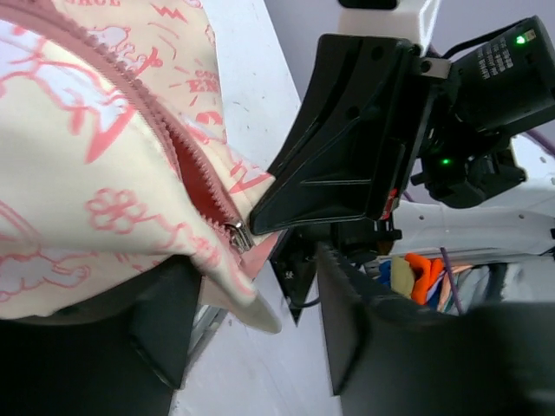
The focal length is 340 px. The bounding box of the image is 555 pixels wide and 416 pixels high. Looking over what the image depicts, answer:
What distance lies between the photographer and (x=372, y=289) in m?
0.091

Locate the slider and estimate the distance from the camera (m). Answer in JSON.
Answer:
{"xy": [238, 236], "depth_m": 0.167}

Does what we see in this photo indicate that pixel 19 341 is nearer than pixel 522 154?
Yes

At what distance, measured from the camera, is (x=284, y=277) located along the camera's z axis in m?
0.483

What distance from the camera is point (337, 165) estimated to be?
0.642ft

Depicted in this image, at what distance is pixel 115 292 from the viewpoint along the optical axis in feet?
0.295

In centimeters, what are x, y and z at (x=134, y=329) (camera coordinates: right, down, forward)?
(-3.1, 2.7, 7.8)

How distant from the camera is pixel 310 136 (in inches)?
7.28

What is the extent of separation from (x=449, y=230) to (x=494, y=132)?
0.224 m

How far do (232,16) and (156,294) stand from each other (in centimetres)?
51.2

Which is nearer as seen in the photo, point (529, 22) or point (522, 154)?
point (529, 22)

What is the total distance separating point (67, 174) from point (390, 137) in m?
0.165

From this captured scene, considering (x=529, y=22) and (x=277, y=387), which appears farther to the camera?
(x=277, y=387)

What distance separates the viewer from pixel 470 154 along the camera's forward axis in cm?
26.5

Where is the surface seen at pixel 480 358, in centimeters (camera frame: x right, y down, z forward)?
(2.3, 1.6, 3.8)

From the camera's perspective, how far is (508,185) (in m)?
0.296

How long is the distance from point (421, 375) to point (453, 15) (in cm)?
68.1

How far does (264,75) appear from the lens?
0.552 metres
